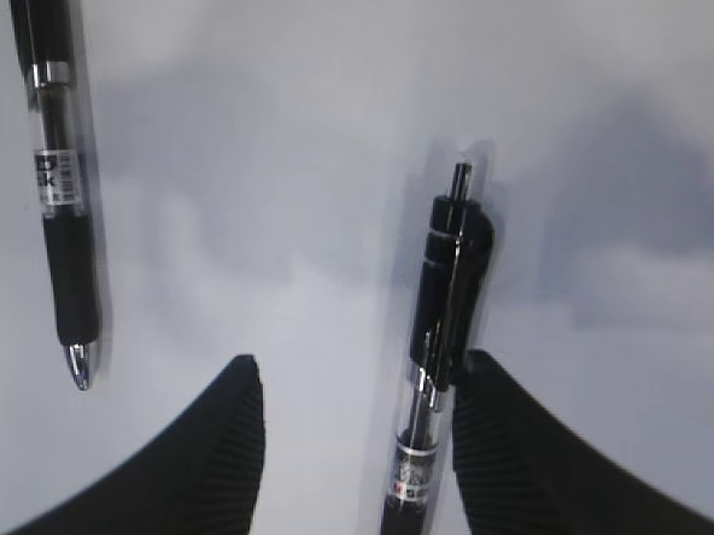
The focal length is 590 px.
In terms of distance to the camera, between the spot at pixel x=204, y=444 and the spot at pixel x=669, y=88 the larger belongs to the spot at pixel x=669, y=88.
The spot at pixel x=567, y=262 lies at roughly 14.4 cm from the camera.
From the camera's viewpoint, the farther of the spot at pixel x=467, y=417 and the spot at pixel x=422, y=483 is the spot at pixel x=422, y=483.
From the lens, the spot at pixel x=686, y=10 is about 12.3 cm away.
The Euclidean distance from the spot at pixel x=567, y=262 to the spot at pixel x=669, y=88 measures 4.4 cm.
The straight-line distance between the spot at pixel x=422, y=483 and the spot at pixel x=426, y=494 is 0.5 cm.
